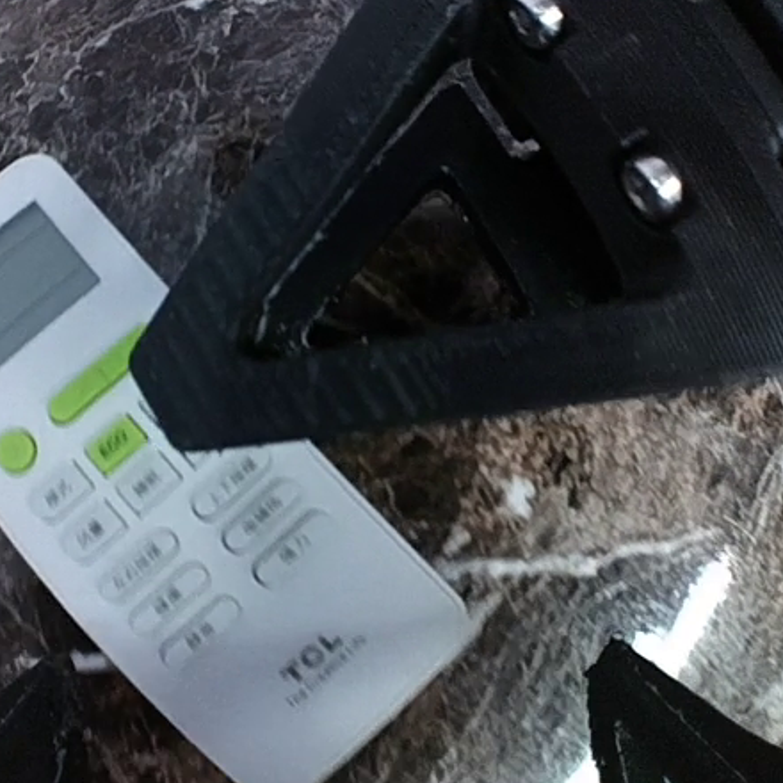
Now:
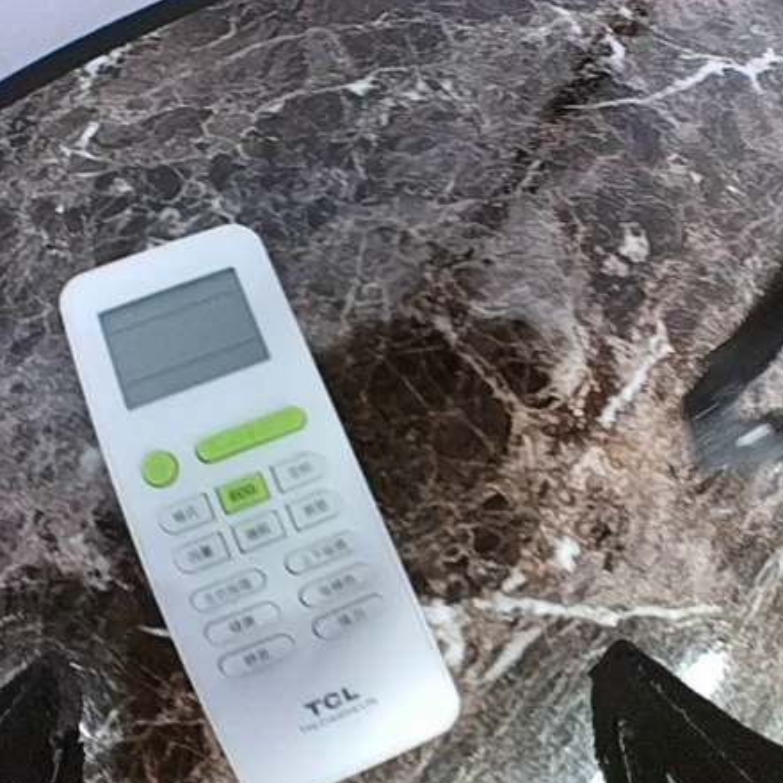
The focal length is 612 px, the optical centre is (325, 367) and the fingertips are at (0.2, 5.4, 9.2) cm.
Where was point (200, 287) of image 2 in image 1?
[7, 235]
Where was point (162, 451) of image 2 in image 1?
[13, 429]
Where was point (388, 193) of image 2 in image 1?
[237, 105]
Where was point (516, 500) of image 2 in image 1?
[443, 440]
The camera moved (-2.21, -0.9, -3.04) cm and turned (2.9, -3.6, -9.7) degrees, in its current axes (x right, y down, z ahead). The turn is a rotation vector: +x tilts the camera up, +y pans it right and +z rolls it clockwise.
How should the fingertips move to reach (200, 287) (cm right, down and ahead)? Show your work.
In image 1: (7, 235)
Lens distortion: too large to triangulate
Depth by eye ≈ 15.0 cm
Right of the camera = (x − centre x) × depth / focal length = (200 − 325) × 15.0 / 612 = -3.1 cm
Down from the camera = (y − centre y) × depth / focal length = (287 − 367) × 15.0 / 612 = -2.0 cm
From the fingertips = (right, down, depth) − fingertips = (-3.1, -2.0, 15.0) − (0.2, 5.4, 9.2) = (-3.3, -7.4, 5.8) cm
Is that point where the fingertips would close? no
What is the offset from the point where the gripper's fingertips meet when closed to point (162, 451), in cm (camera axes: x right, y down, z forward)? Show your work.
In image 1: (13, 429)
Lens distortion: too large to triangulate
Depth by eye ≈ 13.6 cm
Right of the camera = (x − centre x) × depth / focal length = (162 − 325) × 13.6 / 612 = -3.6 cm
Down from the camera = (y − centre y) × depth / focal length = (451 − 367) × 13.6 / 612 = 1.9 cm
From the fingertips = (right, down, depth) − fingertips = (-3.6, 1.9, 13.6) − (0.2, 5.4, 9.2) = (-3.8, -3.5, 4.4) cm
Is that point where the fingertips would close? no
